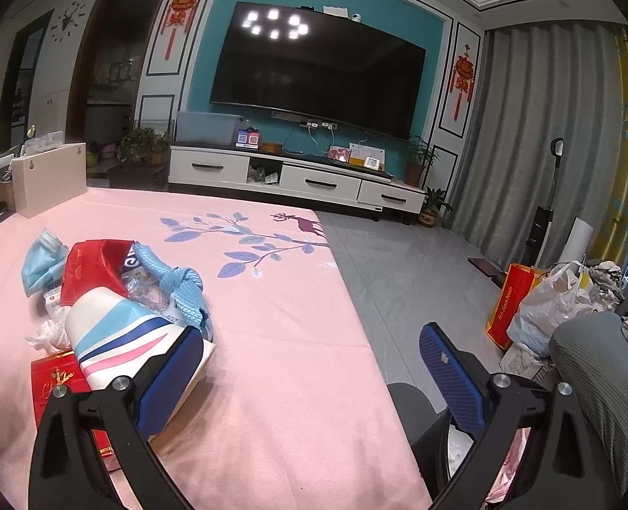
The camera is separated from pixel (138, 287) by 21 cm.
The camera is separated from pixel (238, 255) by 34 cm.
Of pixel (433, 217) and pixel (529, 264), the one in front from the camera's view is pixel (529, 264).
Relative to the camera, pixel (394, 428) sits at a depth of 16 cm.
